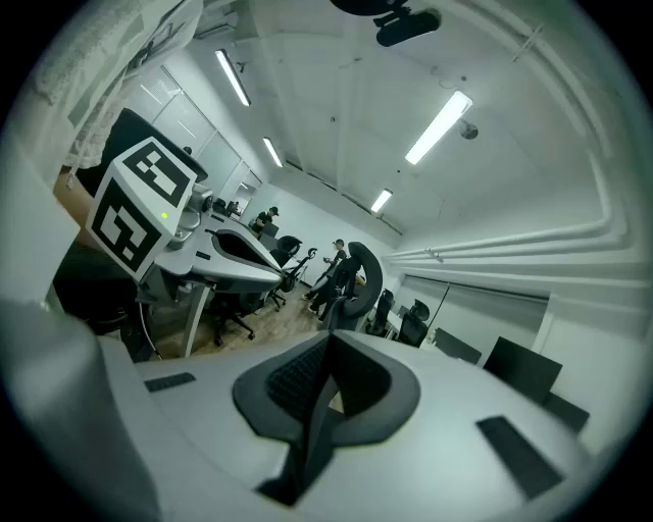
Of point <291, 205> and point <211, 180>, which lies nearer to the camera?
point <211, 180>
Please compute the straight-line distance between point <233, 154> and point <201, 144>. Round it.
about 1.0 metres
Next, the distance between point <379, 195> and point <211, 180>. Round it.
about 4.4 metres
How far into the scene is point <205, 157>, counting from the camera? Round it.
about 2.5 metres
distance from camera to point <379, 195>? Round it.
about 4.0 metres
